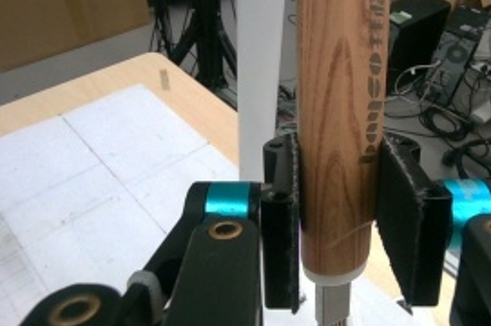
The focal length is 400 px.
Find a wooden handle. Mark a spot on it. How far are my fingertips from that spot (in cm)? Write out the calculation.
Where the fingertips would meet: pixel (327, 174), depth ≈ 11.2 cm
Wooden handle: pixel (330, 187), depth ≈ 9.8 cm
Forward = object depth - fingertip depth = 9.8 - 11.2 = -1.4 cm
Right of the fingertips ≈ 0.0 cm
Down from the fingertips ≈ 0.2 cm
Distance = sqrt(forward^2 + right^2 + down^2) = sqrt((-1.4)^2 + 0.0^2 + 0.2^2) = 1.4 cm
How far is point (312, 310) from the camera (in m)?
0.404
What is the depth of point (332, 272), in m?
0.108
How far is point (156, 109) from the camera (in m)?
0.619
